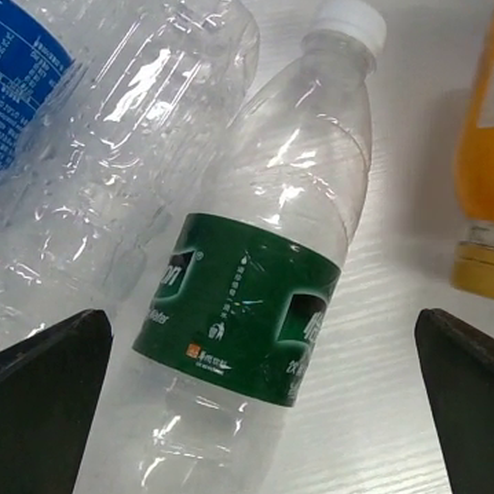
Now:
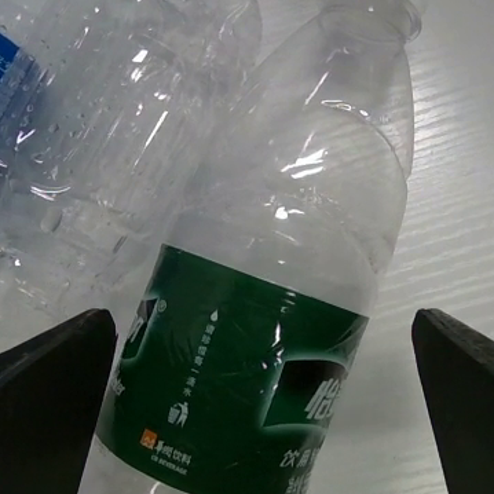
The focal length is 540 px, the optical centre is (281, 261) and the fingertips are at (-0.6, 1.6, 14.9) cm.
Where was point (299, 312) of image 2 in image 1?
[301, 259]
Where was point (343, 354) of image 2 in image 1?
[327, 294]
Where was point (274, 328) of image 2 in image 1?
[285, 269]
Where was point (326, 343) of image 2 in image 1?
[319, 283]
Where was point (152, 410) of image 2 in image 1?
[195, 330]
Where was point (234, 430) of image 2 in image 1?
[257, 343]
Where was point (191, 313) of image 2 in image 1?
[224, 259]
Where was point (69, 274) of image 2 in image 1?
[122, 232]
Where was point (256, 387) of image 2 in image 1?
[273, 312]
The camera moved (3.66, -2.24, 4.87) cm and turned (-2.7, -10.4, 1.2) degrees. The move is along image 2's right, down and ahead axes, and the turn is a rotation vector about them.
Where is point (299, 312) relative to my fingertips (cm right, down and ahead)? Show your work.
In image 1: (301, 259)
Lens distortion: small
With the camera's turn undone = (301, 259) rotated by (2.7, 10.4, -1.2) degrees = (401, 232)
Disparity in x = 401 − 299 = 102 px
Pixels from centre = 401 − 281 = 120 px
Depth = (focal length × move right − pixels from centre × move ahead) ÷ disparity = (540 × 3.66 − 120 × 4.87) ÷ 102 = (1976.4 − 584.4) ÷ 102 = 1392 ÷ 102 = 13.6 cm
Right of the camera = (x − centre x) × depth ÷ focal length = (299 − 281) × 13.6 ÷ 540 = 0.5 cm
Down from the camera = (y − centre y) × depth ÷ focal length = (312 − 261) × 13.6 ÷ 540 = 1.3 cm
Offset = (right, down, depth) − fingertips = (0.5, 1.3, 13.6) − (-0.6, 1.6, 14.9) = (1.1, -0.3, -1.3) cm
Would the fingertips close on that exact spot? maybe
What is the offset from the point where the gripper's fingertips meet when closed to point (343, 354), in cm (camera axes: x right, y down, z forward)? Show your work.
In image 1: (327, 294)
Lens distortion: small
With the camera's turn undone = (327, 294) rotated by (2.7, 10.4, -1.2) degrees = (429, 267)
Disparity in y = 267 − 354 = -87 px
Pixels from centre = 267 − 261 = 6 px
Depth = (focal length × move down − pixels from centre × move ahead) ÷ disparity = (540 × (-2.24) − 6 × 4.87) ÷ (-87) = (-1209.6 − 29.22) ÷ (-87) = -1238.82 ÷ (-87) = 14.2 cm
Right of the camera = (x − centre x) × depth ÷ focal length = (343 − 281) × 14.2 ÷ 540 = 1.6 cm
Down from the camera = (y − centre y) × depth ÷ focal length = (354 − 261) × 14.2 ÷ 540 = 2.4 cm
Offset = (right, down, depth) − fingertips = (1.6, 2.4, 14.2) − (-0.6, 1.6, 14.9) = (2.2, 0.8, -0.7) cm
Would the fingertips close on that exact spot? maybe
